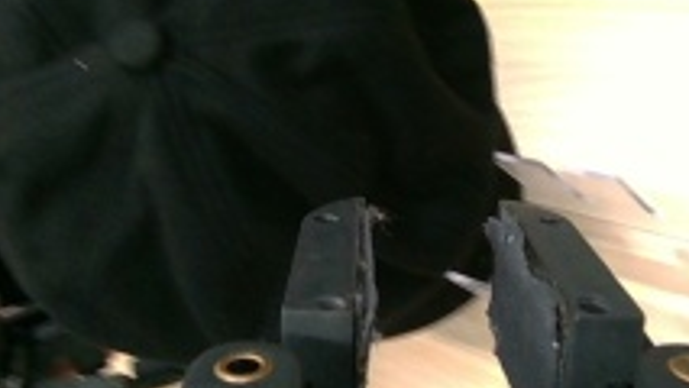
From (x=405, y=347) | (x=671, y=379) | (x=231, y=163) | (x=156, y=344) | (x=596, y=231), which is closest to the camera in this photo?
(x=671, y=379)

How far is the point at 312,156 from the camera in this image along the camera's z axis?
23.7 centimetres

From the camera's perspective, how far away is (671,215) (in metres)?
0.354

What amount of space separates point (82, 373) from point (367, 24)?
0.855 feet

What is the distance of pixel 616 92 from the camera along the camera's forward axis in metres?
0.398

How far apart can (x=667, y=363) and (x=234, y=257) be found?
18.0 centimetres

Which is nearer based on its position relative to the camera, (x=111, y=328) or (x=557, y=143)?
(x=111, y=328)

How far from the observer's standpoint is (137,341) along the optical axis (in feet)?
0.841

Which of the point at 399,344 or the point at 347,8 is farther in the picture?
the point at 399,344

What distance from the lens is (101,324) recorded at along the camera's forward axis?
251 mm

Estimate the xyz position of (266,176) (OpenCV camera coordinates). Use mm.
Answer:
(-26, -6, 235)

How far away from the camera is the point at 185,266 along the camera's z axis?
234 millimetres

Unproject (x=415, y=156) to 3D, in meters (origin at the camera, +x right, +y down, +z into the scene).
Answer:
(0.026, -0.013, 0.257)

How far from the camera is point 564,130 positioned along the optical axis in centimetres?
41.0

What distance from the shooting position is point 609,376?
0.242 ft

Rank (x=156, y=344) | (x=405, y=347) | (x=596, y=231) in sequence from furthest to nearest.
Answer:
(x=405, y=347) > (x=596, y=231) > (x=156, y=344)

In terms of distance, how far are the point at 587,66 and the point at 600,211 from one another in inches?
3.72

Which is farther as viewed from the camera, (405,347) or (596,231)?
(405,347)

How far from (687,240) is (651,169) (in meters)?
0.045

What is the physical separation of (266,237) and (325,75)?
5.7cm

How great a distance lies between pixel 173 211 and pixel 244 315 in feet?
0.143

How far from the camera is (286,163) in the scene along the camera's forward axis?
0.234 m

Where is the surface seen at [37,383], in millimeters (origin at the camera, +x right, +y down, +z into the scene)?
(-156, 97, 359)
